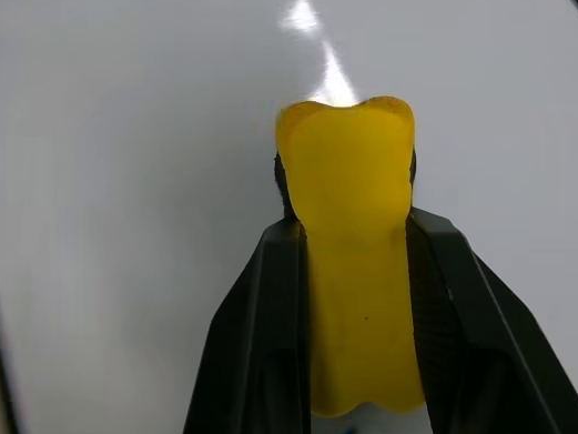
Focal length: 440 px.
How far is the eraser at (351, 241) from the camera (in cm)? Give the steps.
Real size ≈ 6.0 cm
Edges: (343, 107), (362, 403)
Size in the image = sqrt((362 - 343)^2 + (403 - 107)^2) = 297 px
Distance from the camera = focal length * real size / size in the image = 440 * 6.0 / 297 = 8.9 cm
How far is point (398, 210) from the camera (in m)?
0.091
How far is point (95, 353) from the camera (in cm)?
12.5
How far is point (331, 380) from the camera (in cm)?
8.7
